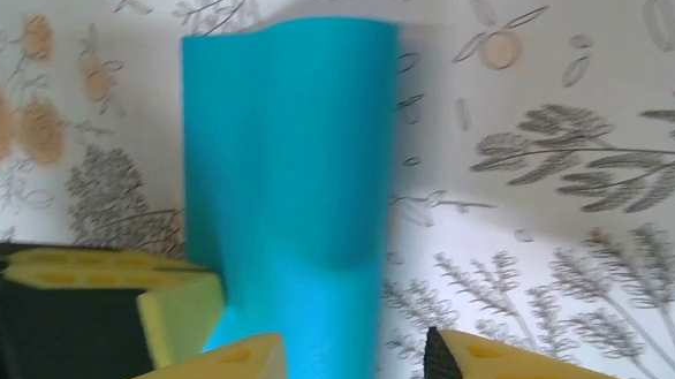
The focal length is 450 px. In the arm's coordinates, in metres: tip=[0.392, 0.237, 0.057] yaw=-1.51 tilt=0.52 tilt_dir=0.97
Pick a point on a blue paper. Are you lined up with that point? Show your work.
Blue paper: pixel (289, 101)
Going straight down, the gripper lands at: (419, 281)
Offset right in the picture ≈ -0.030 m
Offset up in the picture ≈ 0.053 m
Picture right, in the arm's axes = (cos(yaw), sin(yaw)) = (cos(-1.51), sin(-1.51)) = (0.061, -0.998)
Picture up, in the arm's axes = (-sin(yaw), cos(yaw)) = (0.998, 0.061)
Move = offset right × picture right + offset up × picture up = -0.030 × (0.061, -0.998) + 0.053 × (0.998, 0.061) = (0.051, 0.033) m
Target = tip + move = (0.392, 0.237) + (0.051, 0.033) = (0.443, 0.270) m
Distance to move = √(0.051² + 0.033²) = 0.061 m
Lined up (within 0.02 m)? 0.061 ≥ 0.02, so no
